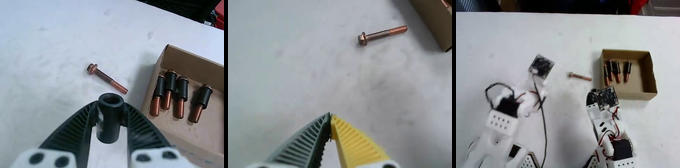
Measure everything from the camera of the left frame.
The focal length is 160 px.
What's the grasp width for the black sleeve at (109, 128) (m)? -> 0.020 meters
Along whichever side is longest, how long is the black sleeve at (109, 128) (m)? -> 0.041 meters
